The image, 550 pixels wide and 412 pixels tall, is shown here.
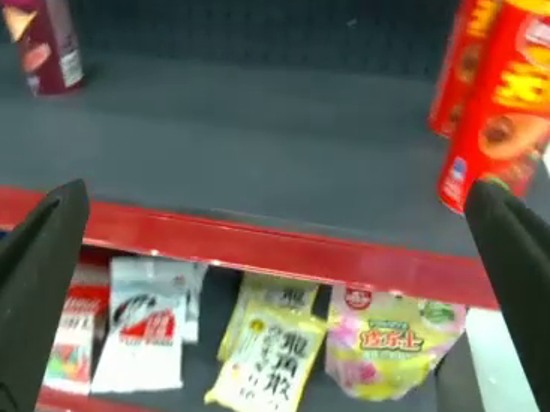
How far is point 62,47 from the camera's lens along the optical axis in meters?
0.530

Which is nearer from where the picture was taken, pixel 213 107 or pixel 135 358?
pixel 213 107

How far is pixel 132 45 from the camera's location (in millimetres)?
653

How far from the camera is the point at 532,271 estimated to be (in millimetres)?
101

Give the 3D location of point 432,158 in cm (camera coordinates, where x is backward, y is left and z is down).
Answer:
(-49.2, -15.0, -4.5)

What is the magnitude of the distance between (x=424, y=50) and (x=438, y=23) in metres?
0.033

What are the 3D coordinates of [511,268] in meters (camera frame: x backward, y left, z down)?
(-0.110, -0.050, 0.014)

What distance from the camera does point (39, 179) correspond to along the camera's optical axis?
0.445 m

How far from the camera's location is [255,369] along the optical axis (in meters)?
0.744

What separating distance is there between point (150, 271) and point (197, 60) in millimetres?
365

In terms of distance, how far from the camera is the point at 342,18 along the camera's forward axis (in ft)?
1.948

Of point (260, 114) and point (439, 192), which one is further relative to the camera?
point (260, 114)

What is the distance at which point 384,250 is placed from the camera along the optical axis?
398mm

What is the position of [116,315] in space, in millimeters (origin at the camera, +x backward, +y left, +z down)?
(-772, 254, 176)

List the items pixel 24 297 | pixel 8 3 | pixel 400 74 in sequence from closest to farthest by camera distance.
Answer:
pixel 24 297
pixel 8 3
pixel 400 74

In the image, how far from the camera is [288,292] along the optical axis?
2.789 feet

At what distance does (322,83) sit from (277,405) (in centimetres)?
45.1

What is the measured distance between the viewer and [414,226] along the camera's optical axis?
411mm

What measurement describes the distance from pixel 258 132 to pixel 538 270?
434 mm

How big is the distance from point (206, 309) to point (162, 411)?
18.3cm

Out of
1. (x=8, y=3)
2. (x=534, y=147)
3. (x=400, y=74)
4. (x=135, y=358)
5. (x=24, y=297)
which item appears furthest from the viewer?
(x=135, y=358)

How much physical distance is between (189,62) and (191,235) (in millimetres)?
311

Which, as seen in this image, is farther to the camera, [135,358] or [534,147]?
[135,358]
